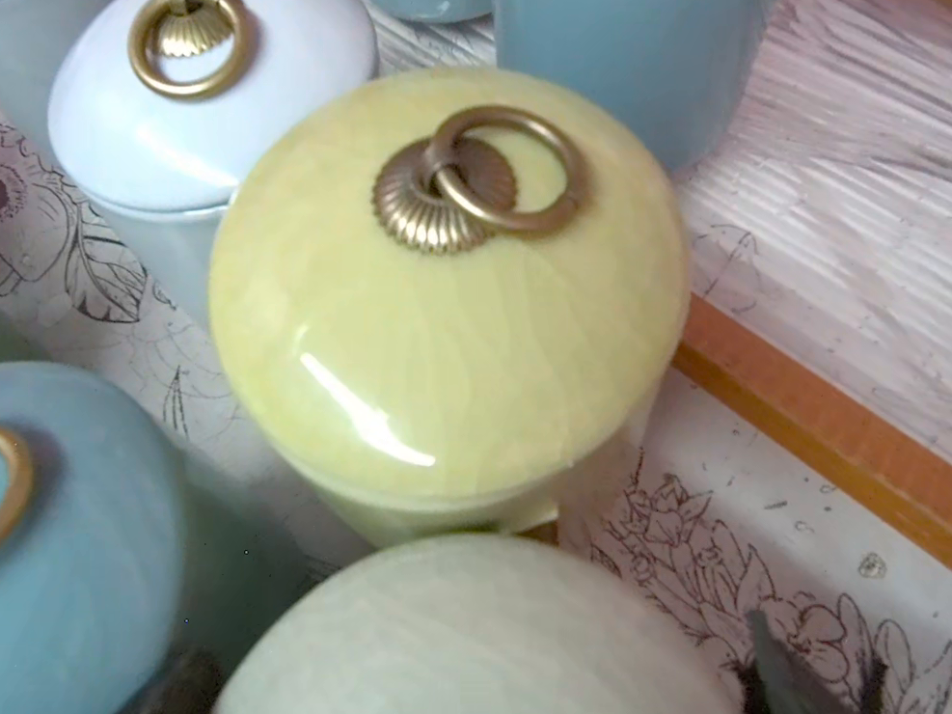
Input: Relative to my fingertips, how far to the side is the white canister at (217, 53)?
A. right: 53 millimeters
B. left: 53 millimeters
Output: B. left: 53 millimeters
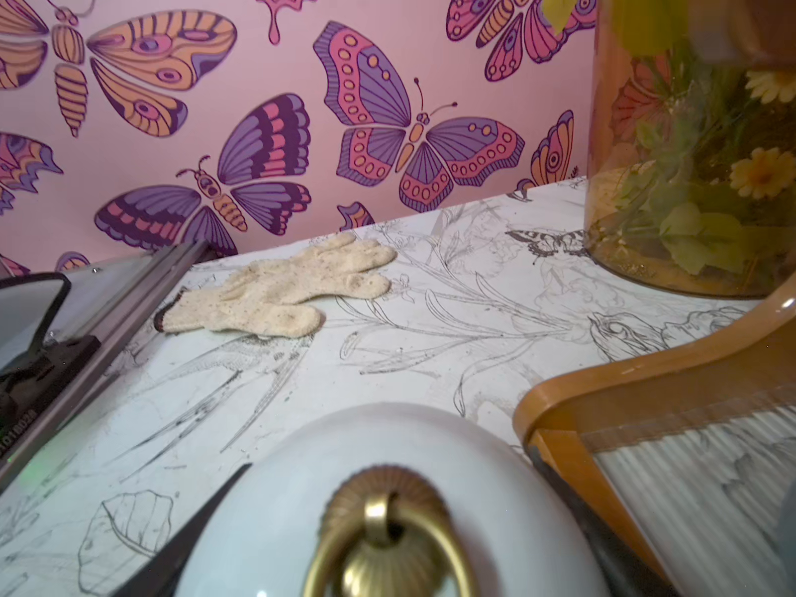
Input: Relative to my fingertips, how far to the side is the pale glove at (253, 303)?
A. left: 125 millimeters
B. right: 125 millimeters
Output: A. left: 125 millimeters
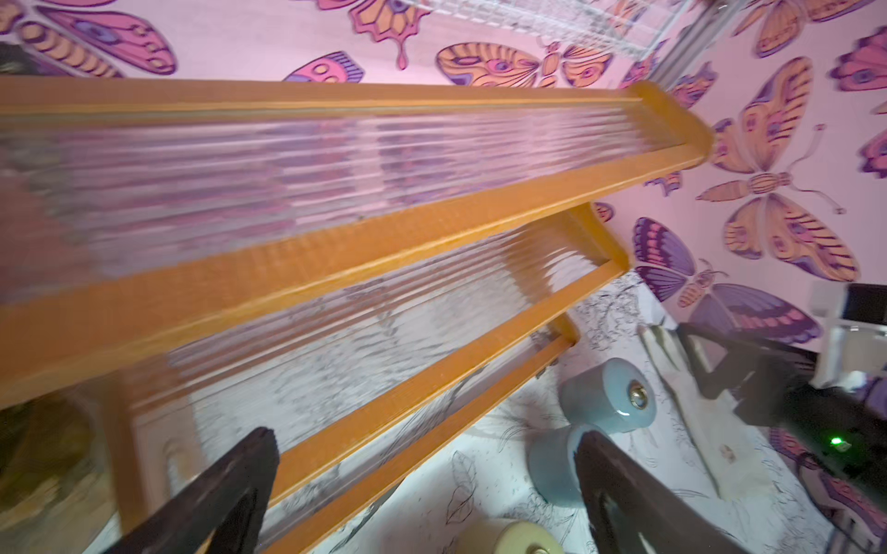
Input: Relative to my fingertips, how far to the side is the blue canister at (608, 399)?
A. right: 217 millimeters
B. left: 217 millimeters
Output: A. right: 217 millimeters
